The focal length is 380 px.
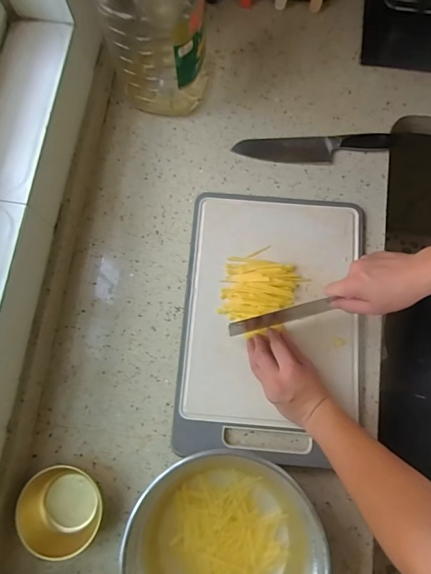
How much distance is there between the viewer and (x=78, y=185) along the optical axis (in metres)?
0.635

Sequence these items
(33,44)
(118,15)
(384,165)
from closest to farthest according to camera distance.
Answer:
(118,15) → (33,44) → (384,165)

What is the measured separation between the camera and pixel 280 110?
2.321 ft

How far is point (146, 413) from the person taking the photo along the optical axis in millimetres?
596

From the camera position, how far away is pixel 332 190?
2.206 ft

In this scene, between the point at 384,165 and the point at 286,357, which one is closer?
the point at 286,357

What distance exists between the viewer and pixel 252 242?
2.113ft

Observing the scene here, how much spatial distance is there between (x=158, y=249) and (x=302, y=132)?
1.112ft

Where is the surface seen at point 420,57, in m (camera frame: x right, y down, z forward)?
(0.415, -0.466, 0.775)

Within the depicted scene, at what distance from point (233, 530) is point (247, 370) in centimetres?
21.9

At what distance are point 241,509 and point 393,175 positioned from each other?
89.2 cm

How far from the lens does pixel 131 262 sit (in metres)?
0.644

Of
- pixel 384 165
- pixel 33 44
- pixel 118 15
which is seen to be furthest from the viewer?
pixel 384 165

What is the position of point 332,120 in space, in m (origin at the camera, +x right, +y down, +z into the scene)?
(0.215, -0.306, 0.702)

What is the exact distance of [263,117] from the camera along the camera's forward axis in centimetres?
70.2

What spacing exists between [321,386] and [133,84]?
56.5 cm

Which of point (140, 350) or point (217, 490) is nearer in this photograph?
point (217, 490)

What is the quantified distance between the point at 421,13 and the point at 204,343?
30.03 inches

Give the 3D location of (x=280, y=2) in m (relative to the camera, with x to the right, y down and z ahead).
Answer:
(0.125, -0.547, 0.735)

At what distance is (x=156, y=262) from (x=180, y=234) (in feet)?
0.211

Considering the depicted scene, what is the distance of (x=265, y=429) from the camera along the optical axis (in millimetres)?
583

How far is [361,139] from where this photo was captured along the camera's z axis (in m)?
0.677
